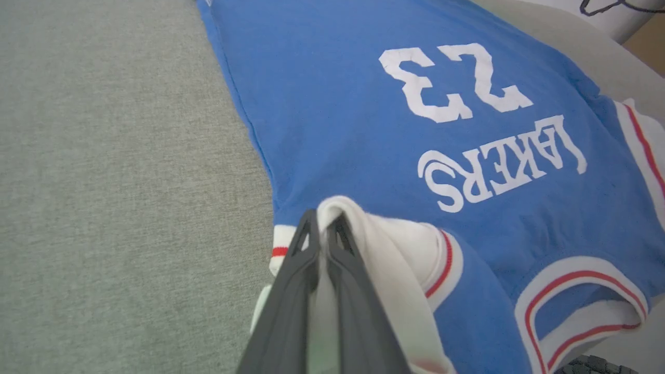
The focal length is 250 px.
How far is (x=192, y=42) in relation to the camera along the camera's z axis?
0.644ft

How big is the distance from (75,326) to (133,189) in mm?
70

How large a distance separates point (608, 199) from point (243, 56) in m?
0.306

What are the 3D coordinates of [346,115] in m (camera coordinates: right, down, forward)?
(0.010, -0.058, 0.176)

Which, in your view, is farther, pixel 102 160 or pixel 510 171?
pixel 510 171

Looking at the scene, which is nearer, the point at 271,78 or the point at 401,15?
the point at 271,78

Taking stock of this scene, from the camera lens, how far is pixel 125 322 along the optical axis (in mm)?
114

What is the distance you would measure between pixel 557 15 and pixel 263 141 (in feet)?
2.066

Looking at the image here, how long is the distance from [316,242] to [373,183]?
3.23 inches

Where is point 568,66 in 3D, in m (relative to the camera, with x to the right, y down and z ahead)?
(0.251, -0.140, 0.256)

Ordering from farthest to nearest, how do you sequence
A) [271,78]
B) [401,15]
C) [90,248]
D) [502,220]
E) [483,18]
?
[483,18] → [401,15] → [271,78] → [502,220] → [90,248]

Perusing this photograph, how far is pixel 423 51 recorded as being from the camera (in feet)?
0.748

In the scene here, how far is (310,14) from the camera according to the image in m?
0.227

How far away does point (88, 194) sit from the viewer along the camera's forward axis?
13.1cm

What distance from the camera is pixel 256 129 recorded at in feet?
0.517

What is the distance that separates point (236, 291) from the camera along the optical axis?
0.419ft

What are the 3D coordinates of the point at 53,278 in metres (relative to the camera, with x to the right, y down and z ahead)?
(-0.133, 0.038, 0.114)

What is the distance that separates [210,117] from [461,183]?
17.1cm

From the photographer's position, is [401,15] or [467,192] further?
[401,15]

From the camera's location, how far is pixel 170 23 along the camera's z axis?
0.679ft

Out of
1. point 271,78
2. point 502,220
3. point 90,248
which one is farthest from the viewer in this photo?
point 271,78

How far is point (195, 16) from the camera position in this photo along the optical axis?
8.53 inches

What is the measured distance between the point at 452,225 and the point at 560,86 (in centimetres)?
21.9
